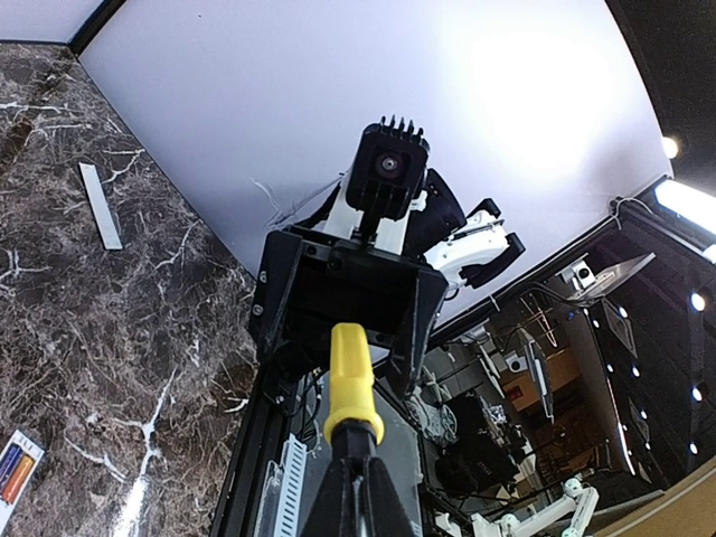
Question: depth of the spot at pixel (110, 115) relative to the spot at pixel (44, 167), how much more
[inches] Leave out the unit.
Answer: 7.4

Question: Which is farther out, the spot at pixel (678, 288) or the spot at pixel (380, 412)?
Answer: spot at pixel (678, 288)

Question: For this image, determine the depth of the spot at pixel (228, 434). [inches] Leave out the unit.
Answer: 17.4

Question: Checking: how far is the spot at pixel (633, 173) from my camera right now? [inches] Leave out the unit.
Answer: 26.8

Question: So is the spot at pixel (333, 124) further from the camera than 60 inches, would you say? (yes/no)
Answer: No.

